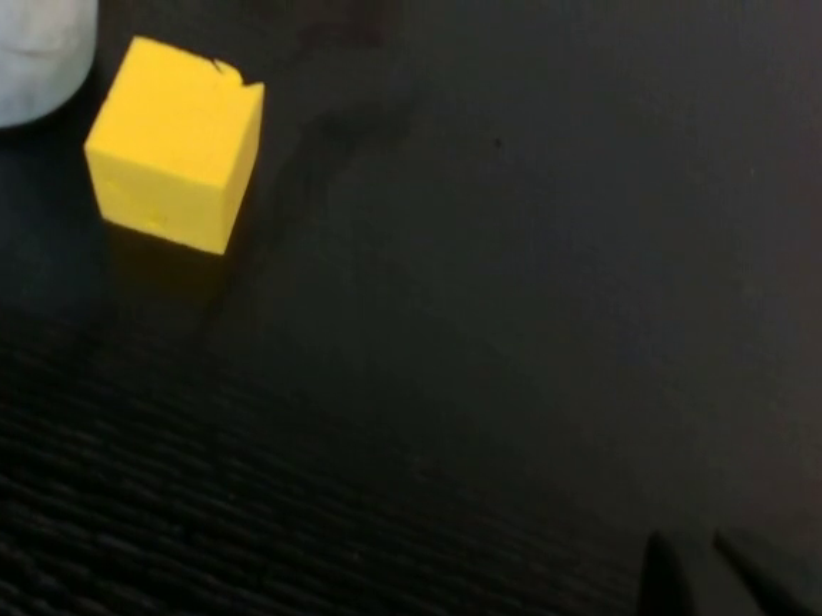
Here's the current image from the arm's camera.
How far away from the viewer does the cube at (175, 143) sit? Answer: 221 mm.
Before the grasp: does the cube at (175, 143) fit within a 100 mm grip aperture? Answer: Yes.
